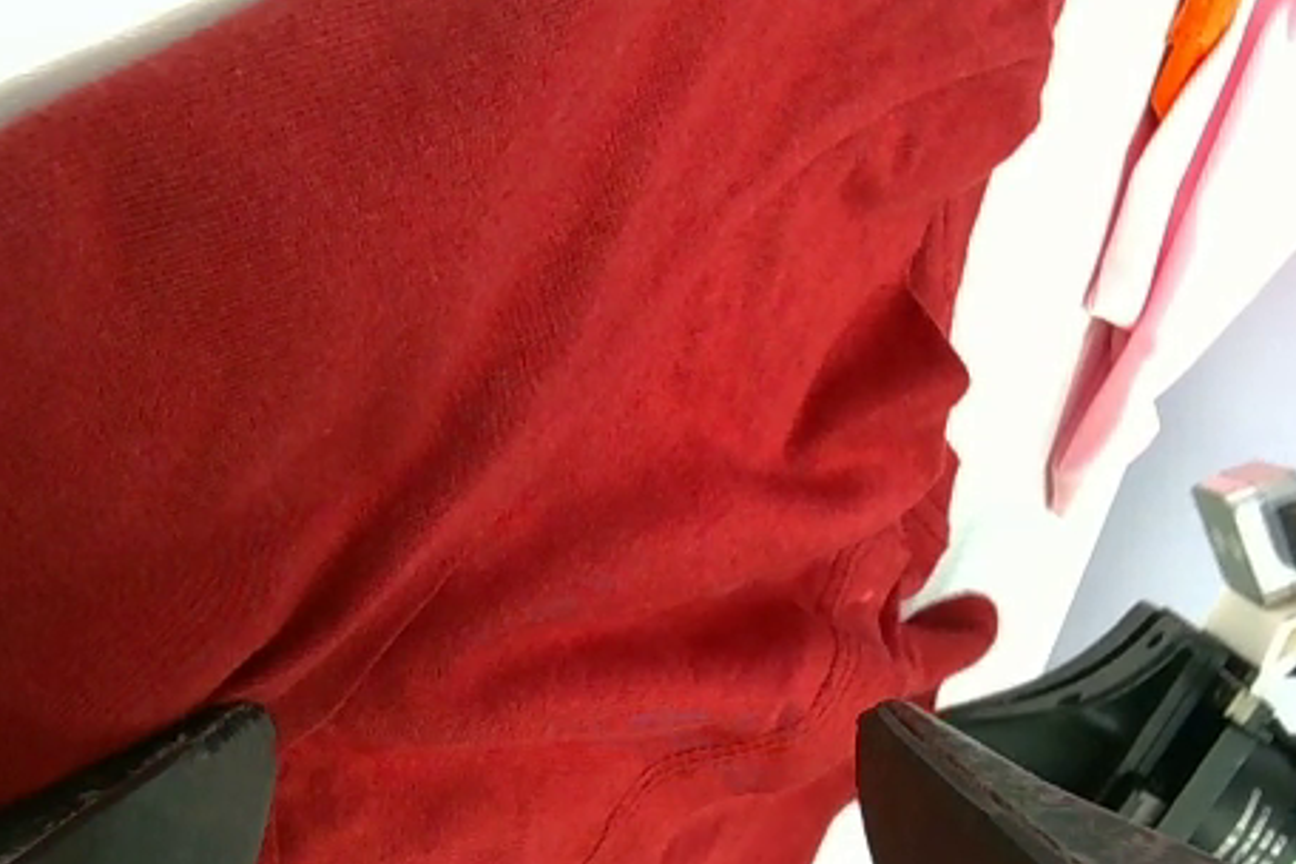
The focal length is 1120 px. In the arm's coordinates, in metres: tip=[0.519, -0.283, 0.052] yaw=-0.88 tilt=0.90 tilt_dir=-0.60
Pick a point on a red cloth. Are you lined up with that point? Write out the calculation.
Red cloth: pixel (433, 368)
Where the gripper would land if lowered straight down: (422, 617)
Offset right in the image ≈ 0.004 m
Offset up in the image ≈ 0.039 m
Image right, in the arm's axes = (cos(yaw), sin(yaw)) = (cos(-0.88), sin(-0.88)) = (0.637, -0.771)
Image up, in the arm's axes = (-sin(yaw), cos(yaw)) = (0.771, 0.637)
Move = offset right × image right + offset up × image up = 0.004 × (0.637, -0.771) + 0.039 × (0.771, 0.637) = (0.033, 0.022) m
New position = tip + move = (0.519, -0.283) + (0.033, 0.022) = (0.552, -0.261) m
Length of the move = √(0.033² + 0.022²) = 0.040 m
Lined up (within 0.02 m)? 0.040 ≥ 0.02, so no
